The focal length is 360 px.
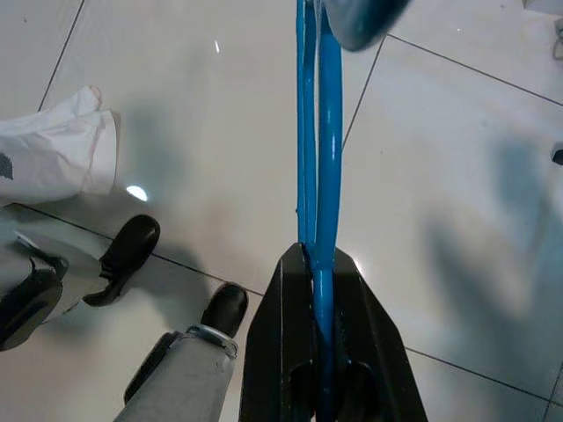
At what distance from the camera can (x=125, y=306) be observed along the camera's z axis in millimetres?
654

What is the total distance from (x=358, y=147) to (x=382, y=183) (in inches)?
3.45

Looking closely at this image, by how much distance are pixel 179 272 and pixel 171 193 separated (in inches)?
5.93

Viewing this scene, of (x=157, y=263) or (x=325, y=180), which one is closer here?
(x=325, y=180)

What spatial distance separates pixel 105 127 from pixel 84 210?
0.16 metres

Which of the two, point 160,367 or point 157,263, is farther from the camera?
point 157,263

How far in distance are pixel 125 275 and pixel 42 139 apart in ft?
0.96

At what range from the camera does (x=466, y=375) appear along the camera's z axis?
71.2 cm

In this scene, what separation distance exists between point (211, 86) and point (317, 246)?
69.0 cm

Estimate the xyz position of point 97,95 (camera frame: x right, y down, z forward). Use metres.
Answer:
(-0.350, -0.212, 0.687)

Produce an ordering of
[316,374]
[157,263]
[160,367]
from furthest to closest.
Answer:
1. [157,263]
2. [160,367]
3. [316,374]

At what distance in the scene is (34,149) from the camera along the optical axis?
63.7 cm

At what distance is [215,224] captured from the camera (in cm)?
67.9

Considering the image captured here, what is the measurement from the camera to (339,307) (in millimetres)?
73

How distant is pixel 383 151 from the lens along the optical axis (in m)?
0.72

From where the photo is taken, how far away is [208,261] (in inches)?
26.56

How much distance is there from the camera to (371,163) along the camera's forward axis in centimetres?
71.8

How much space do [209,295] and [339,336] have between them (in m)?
0.64

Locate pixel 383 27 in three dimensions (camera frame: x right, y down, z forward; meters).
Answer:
(0.018, -0.030, 0.060)

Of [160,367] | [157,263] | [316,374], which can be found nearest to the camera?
[316,374]

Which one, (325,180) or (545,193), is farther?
(545,193)

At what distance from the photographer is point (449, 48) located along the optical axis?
76.6cm

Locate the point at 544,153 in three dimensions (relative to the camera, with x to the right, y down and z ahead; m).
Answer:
(0.590, -0.114, 0.780)
